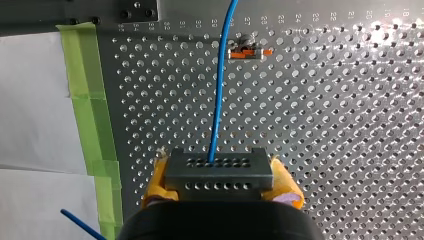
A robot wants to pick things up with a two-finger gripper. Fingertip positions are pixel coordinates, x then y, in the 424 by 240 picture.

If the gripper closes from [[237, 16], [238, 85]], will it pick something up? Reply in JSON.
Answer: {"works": true}

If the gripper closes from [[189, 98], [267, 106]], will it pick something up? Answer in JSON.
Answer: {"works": false, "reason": "misses"}

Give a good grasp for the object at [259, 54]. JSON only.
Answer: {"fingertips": [[247, 31], [250, 70]]}

